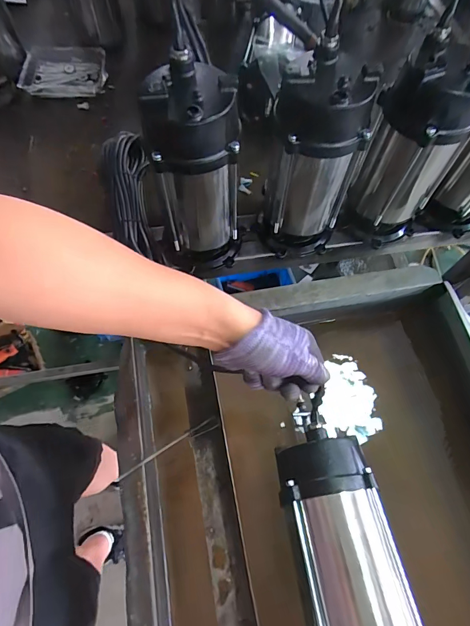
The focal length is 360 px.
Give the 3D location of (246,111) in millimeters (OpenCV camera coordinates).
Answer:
(24, -421, 751)

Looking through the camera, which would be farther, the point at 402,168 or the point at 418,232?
the point at 418,232

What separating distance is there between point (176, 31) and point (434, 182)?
432 millimetres

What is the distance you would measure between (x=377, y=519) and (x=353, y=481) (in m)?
0.046

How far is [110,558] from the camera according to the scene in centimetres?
105.8

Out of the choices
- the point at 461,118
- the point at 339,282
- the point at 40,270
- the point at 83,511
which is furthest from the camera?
the point at 83,511

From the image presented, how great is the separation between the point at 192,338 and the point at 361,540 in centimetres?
29.3

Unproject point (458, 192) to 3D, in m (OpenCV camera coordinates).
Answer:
(0.395, -0.214, 0.637)

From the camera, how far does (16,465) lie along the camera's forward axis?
49.6 centimetres

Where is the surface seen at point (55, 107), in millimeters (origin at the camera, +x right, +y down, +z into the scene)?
(-422, -484, 847)

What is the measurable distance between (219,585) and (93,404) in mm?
1014

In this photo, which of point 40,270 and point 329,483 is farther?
point 329,483

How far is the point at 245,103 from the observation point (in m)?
0.736

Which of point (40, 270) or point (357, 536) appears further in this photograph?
point (357, 536)

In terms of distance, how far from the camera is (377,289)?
629 mm

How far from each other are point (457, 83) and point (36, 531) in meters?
0.772

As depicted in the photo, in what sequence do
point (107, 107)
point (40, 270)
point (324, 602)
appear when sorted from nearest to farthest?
point (40, 270) → point (324, 602) → point (107, 107)

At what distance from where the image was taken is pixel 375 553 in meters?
0.390

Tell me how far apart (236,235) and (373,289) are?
0.257 metres

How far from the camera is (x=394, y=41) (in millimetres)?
912

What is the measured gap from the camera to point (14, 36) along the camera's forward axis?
2.849ft

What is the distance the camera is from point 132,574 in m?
0.455

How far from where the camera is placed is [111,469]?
3.192 ft
